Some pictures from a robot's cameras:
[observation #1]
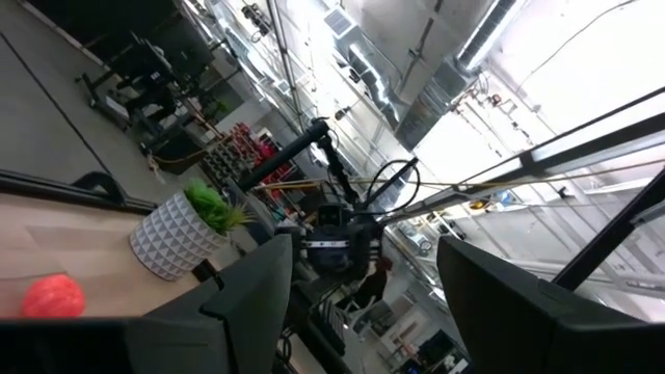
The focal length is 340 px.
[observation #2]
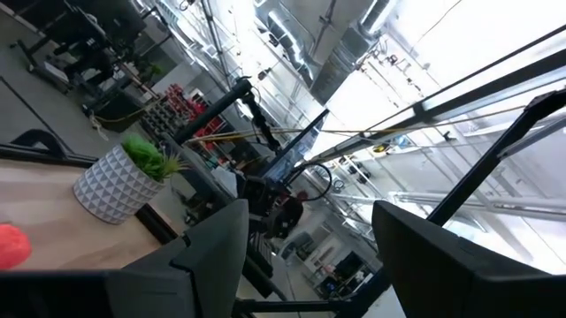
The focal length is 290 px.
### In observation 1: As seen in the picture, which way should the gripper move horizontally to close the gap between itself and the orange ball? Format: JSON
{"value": "left"}

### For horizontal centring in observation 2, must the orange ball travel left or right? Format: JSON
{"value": "right"}

